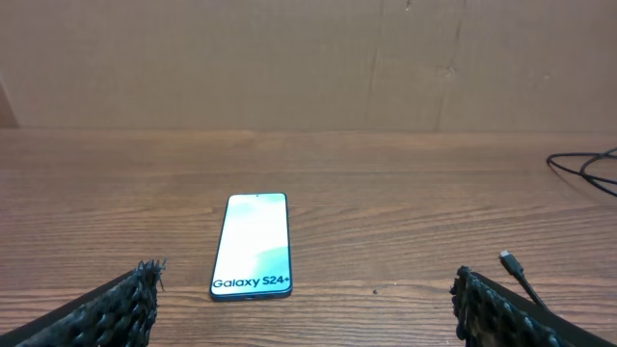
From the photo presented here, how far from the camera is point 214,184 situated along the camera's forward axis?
444 mm

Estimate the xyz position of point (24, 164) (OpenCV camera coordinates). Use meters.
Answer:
(-0.440, -0.015, 0.479)

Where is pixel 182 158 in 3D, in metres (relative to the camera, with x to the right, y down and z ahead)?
(-0.207, -0.026, 0.510)

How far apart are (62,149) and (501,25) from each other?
792mm

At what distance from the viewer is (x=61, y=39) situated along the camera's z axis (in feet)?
1.707

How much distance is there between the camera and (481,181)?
470 millimetres

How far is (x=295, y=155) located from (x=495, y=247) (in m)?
0.313

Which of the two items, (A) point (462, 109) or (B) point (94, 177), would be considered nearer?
(B) point (94, 177)

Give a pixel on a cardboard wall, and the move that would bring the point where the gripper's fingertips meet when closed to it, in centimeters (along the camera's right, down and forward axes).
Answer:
[308,62], offset (0.0, -23.5, 46.7)

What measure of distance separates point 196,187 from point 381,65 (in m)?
0.387

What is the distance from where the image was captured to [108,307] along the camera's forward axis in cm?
7.4

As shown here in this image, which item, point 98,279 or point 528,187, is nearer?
point 98,279

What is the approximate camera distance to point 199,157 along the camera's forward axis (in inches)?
20.12

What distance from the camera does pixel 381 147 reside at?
22.04 inches

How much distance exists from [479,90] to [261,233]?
517 mm

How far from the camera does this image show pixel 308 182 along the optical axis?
0.455 metres

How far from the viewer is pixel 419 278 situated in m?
0.309

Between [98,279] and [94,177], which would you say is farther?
[94,177]
